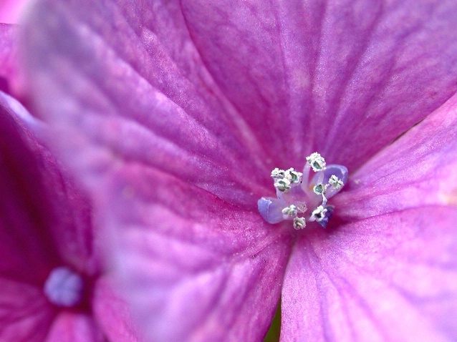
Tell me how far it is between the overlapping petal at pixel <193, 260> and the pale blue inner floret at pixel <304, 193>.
1.2 cm
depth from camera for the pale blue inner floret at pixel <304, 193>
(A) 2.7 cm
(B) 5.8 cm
(B) 5.8 cm
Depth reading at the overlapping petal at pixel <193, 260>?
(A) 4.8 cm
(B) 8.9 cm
(A) 4.8 cm
